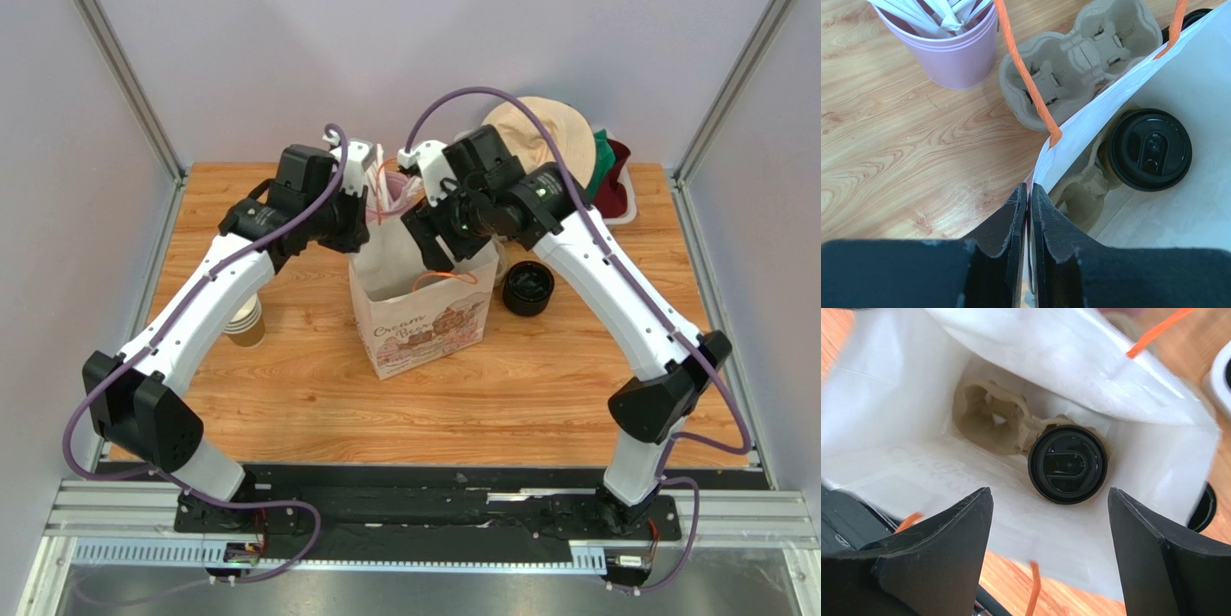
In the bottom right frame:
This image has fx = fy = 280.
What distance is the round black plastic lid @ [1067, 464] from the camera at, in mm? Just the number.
300
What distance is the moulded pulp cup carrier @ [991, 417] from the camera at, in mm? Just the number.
399
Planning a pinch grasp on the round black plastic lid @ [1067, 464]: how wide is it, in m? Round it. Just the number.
0.09
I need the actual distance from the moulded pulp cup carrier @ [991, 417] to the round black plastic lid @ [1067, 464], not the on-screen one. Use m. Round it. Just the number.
0.16
